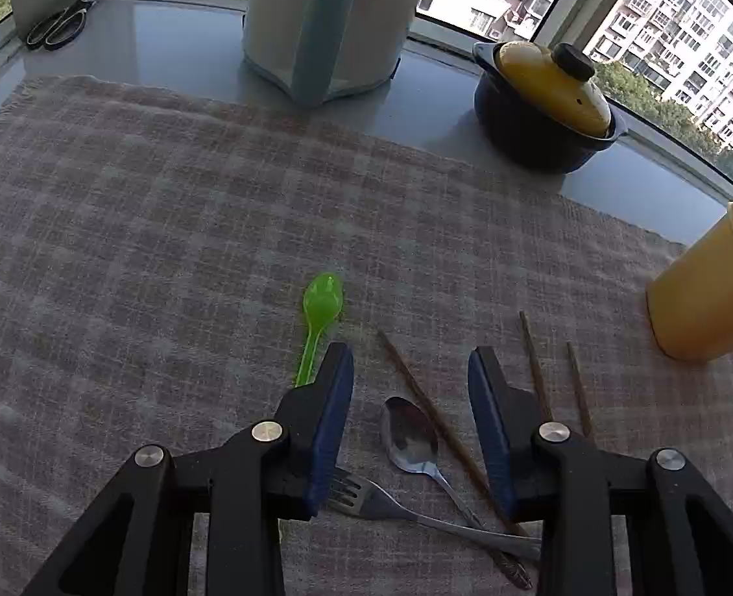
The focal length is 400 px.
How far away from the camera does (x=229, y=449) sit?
0.252 ft

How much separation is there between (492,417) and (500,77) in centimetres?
34.2

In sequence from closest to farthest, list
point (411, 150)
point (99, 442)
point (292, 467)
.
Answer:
1. point (292, 467)
2. point (99, 442)
3. point (411, 150)

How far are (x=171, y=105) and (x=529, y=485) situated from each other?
0.372m

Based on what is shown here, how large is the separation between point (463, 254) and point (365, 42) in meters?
0.201

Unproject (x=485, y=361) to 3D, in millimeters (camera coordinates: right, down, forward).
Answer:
(33, 18, 109)

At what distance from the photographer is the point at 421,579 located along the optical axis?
0.631 ft

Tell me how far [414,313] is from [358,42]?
229 mm

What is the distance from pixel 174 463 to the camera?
0.256 feet

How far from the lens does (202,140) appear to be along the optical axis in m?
0.289

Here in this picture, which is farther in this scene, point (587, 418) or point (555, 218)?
point (555, 218)

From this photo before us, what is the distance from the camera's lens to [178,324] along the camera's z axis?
0.226 m

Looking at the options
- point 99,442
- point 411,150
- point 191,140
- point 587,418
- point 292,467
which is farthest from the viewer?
point 411,150

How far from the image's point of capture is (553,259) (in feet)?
1.078

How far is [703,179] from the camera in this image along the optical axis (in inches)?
21.44

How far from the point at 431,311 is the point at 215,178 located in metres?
0.188

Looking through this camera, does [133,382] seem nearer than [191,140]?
Yes

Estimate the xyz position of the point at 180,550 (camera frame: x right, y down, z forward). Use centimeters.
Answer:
(-3.9, 5.3, 6.4)

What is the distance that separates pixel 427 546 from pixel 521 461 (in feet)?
0.562

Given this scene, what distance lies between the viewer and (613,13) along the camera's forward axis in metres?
0.372

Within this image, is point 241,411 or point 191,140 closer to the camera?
point 241,411

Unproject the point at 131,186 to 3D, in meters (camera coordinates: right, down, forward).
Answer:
(-0.179, -0.077, 0.255)

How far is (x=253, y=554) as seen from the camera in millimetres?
53
